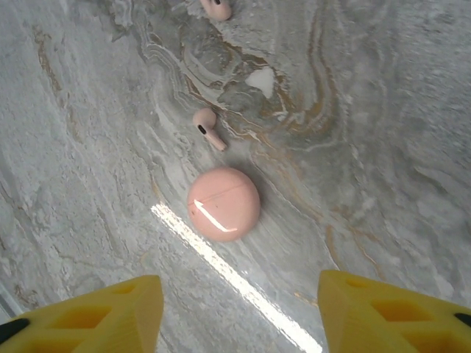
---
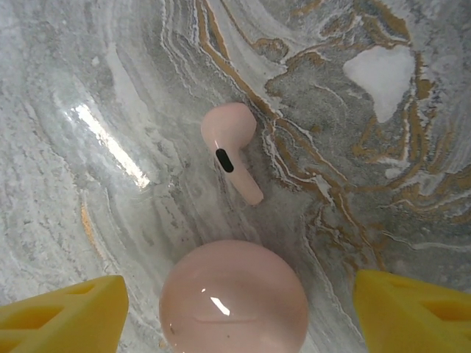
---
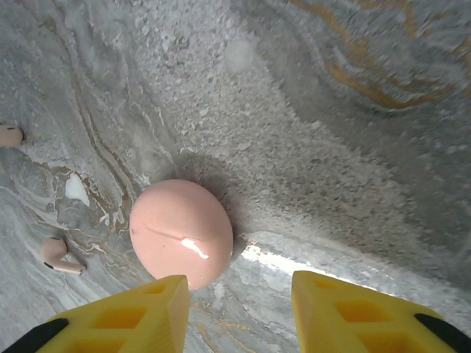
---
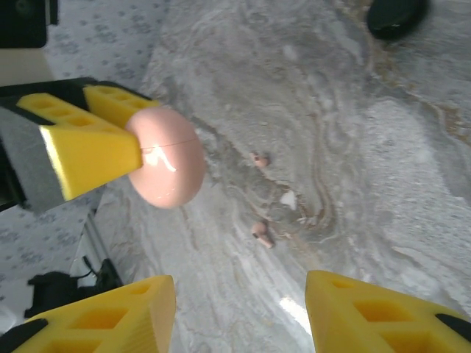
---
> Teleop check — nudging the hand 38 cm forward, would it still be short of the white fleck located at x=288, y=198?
No.
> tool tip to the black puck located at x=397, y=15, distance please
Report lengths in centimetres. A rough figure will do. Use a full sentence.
Distance from the claw tips to the black puck located at x=397, y=15 is estimated at 26 cm.
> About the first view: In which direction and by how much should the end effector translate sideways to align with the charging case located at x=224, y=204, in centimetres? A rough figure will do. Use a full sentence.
Centering the tool tip on the charging case located at x=224, y=204 calls for a sideways translation of 1 cm left.
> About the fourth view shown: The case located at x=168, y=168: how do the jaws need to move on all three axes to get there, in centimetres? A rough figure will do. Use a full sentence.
The three-part move needed to put the fingertips on the case located at x=168, y=168 is 3 cm left, 2 cm up and 4 cm forward.
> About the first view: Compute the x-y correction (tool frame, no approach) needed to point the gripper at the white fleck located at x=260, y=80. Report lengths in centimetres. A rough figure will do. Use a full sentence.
In the wrist camera view, aligning the jaws with the white fleck located at x=260, y=80 takes a move of 1 cm right and 5 cm up.
